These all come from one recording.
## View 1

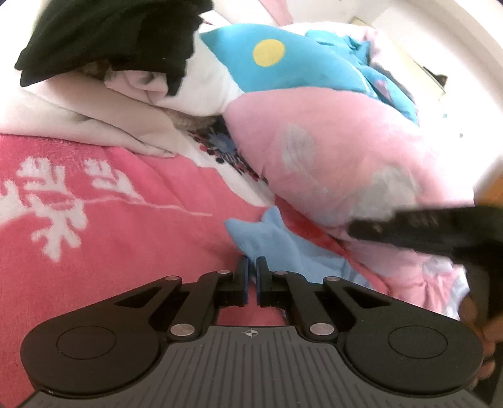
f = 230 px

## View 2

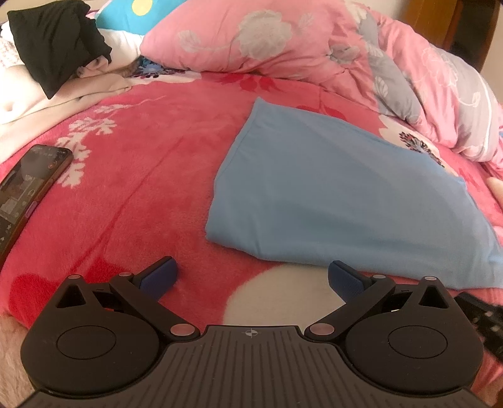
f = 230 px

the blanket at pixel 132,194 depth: 0.16m.
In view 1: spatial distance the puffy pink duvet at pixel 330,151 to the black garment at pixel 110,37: 0.22m.
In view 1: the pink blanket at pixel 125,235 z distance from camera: 0.12m.
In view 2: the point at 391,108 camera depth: 0.45m.
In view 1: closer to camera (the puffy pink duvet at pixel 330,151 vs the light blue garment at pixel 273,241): The light blue garment.
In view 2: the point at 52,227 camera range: 0.12m.
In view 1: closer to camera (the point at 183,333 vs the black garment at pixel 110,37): The point at 183,333.
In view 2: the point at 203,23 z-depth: 0.31m.
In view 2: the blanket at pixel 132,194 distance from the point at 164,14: 0.44m.
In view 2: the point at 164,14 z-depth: 0.34m.
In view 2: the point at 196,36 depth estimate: 0.32m.
